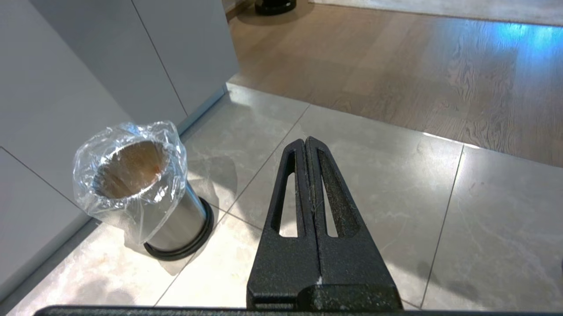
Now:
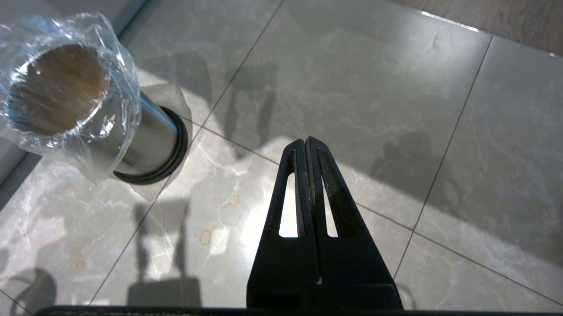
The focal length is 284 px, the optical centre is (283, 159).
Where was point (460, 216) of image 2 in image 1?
[465, 294]
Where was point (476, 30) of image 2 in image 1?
[450, 140]
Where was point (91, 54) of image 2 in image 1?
[158, 147]
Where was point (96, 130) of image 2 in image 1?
[152, 196]
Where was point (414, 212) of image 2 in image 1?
[419, 290]
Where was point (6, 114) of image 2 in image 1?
[91, 184]
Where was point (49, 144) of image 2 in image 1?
[116, 205]
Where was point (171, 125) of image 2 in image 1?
[202, 209]
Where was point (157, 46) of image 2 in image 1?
[198, 152]
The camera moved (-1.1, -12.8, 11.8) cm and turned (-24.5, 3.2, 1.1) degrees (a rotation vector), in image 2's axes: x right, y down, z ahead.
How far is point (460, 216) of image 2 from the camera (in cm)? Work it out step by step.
Match in image 1: (465, 294)
Lens distortion: small
Corrected for the turn = (465, 294) rotated by (24.5, -3.2, -1.1) degrees = (429, 159)
Disparity in y = 159 - 216 = -57 px
Pixels from centre = 159 - 159 = 0 px
Depth = (focal length × move down - pixels from centre × move ahead) / disparity = (284 × (-12.8) - 0 × 11.8) / (-57) = (-3635.2 - 0) / (-57) = -3635.2 / (-57) = 63.8 cm
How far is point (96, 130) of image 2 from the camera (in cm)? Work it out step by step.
Match in image 1: (152, 196)
Lens distortion: small
Corrected for the turn = (152, 196) rotated by (24.5, -3.2, -1.1) degrees = (126, 74)
Disparity in y = 74 - 130 = -56 px
Pixels from centre = 74 - 159 = -85 px
Depth = (focal length × move down - pixels from centre × move ahead) / disparity = (284 × (-12.8) - (-85) × 11.8) / (-56) = (-3635.2 - (-1003)) / (-56) = -2632.2 / (-56) = 47.0 cm
